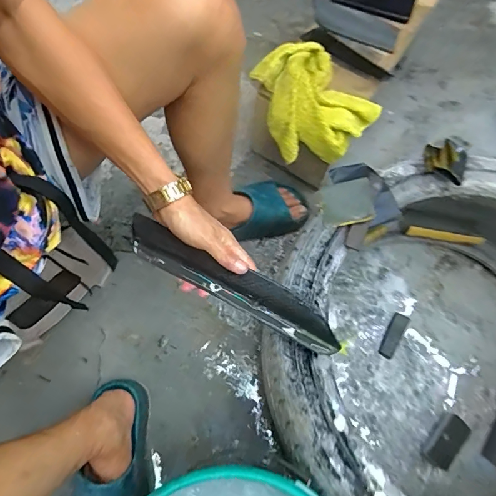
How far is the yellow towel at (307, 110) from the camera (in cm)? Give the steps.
Endpoints: (258, 62), (346, 152)
True size: about 22.2 cm
Size in pixels = sqrt((346 - 258)^2 + (152 - 62)^2) = 126 px
Focal length: about 390 px
Distance from the camera = focal length * true size / size in pixels = 390 * 22.2 / 126 = 68.7 cm
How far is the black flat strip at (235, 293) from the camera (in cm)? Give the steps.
Endpoints: (131, 228), (337, 340)
True size: about 28.3 cm
Size in pixels = sqrt((337 - 131)^2 + (340 - 228)^2) = 234 px
Distance from the camera = focal length * true size / size in pixels = 390 * 28.3 / 234 = 47.2 cm
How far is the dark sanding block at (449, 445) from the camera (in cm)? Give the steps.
Endpoints: (460, 417), (430, 464)
True size: about 9.3 cm
Size in pixels = sqrt((460 - 430)^2 + (464 - 417)^2) = 56 px
Distance from the camera = focal length * true size / size in pixels = 390 * 9.3 / 56 = 64.8 cm
